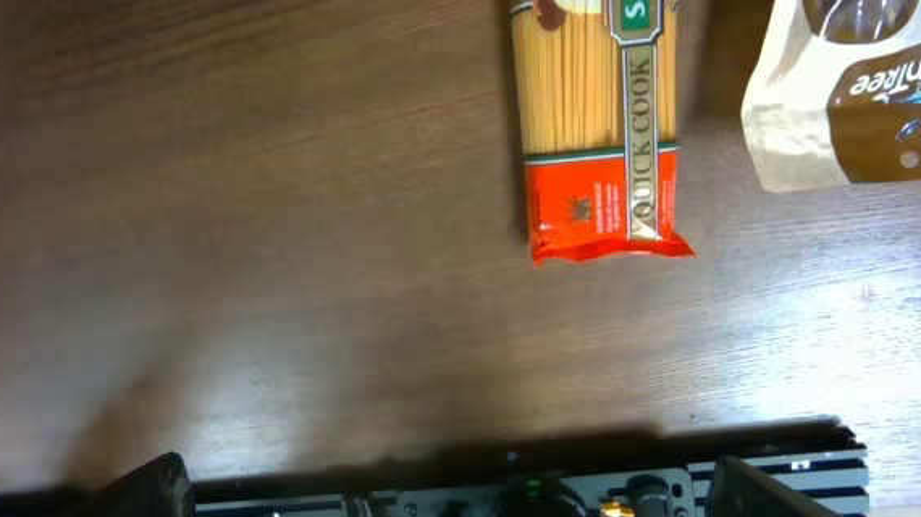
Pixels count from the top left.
Which way does the packet at column 860, row 89 travel if it's shoved inward, toward the photo's middle, right or left?
Answer:
left
From the camera's view, which of the two is not the rightmost: the packet at column 860, row 89 or the spaghetti pack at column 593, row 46?
Answer:
the spaghetti pack
